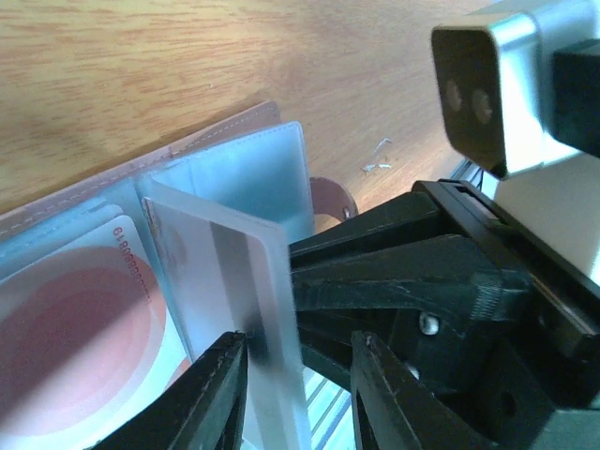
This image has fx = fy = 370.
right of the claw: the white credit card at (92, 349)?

no

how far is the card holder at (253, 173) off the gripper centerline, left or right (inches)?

0.7 in to the left or so.

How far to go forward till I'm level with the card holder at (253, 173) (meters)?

The card holder at (253, 173) is 0.060 m ahead.

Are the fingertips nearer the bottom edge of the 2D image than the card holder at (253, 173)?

Yes.

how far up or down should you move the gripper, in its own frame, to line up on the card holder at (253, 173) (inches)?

You'd move 1.1 in up.

